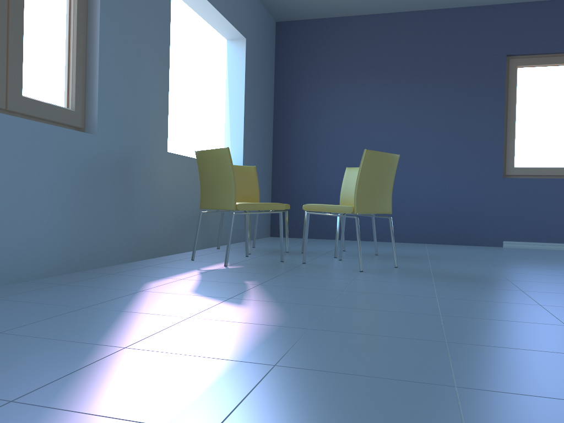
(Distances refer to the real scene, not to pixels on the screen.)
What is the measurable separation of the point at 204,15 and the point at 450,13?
2664 millimetres

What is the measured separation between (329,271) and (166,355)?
1.70 meters

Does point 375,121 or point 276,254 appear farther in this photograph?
point 375,121

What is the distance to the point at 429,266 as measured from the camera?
3.12 metres

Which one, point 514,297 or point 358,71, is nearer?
point 514,297

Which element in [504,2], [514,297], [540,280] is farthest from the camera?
[504,2]

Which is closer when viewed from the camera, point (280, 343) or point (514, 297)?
point (280, 343)

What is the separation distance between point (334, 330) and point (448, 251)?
318cm

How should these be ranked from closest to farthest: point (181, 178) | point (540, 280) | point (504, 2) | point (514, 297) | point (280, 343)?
point (280, 343) → point (514, 297) → point (540, 280) → point (181, 178) → point (504, 2)

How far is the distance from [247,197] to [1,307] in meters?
2.54

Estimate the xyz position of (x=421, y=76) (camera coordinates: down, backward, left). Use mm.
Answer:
(-1444, -5237, -1491)

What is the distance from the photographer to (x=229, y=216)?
4462 millimetres

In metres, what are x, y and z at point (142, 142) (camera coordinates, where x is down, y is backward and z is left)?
(-0.43, -3.02, 0.86)

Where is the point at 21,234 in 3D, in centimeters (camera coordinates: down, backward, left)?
(10, -212, 113)

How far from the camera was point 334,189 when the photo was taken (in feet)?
18.0

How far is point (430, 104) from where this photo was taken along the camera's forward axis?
521 centimetres

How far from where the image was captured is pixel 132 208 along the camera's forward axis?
2939 millimetres

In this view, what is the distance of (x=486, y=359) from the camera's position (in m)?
1.20

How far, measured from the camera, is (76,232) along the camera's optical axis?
2465 mm

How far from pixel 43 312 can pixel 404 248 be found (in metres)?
3.50

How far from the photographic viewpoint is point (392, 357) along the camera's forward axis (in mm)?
1196

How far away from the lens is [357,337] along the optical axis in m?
1.37

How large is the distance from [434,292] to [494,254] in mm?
2320
